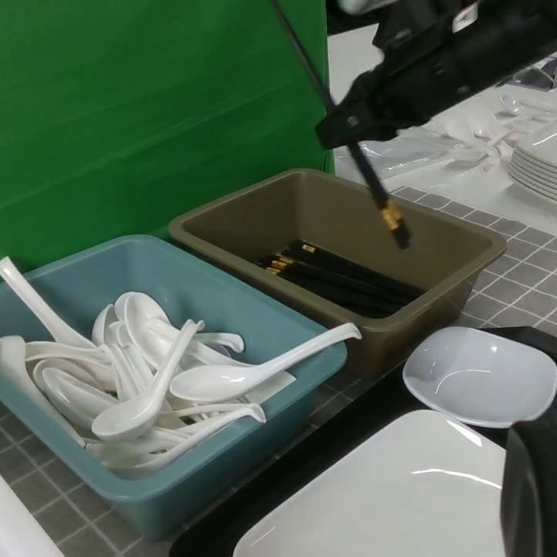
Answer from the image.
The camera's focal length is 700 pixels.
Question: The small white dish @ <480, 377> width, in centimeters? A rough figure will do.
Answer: I'd say 13 cm.

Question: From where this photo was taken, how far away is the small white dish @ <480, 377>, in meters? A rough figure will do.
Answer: About 0.66 m from the camera.

